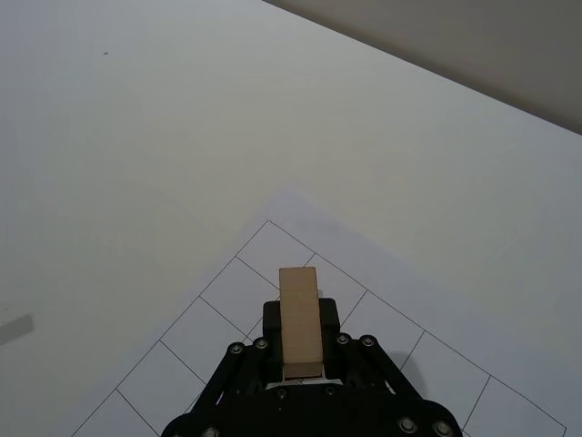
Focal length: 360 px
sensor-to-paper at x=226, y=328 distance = 20.7 centimetres
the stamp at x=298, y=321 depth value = 16.0 centimetres
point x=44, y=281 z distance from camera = 22.4 centimetres
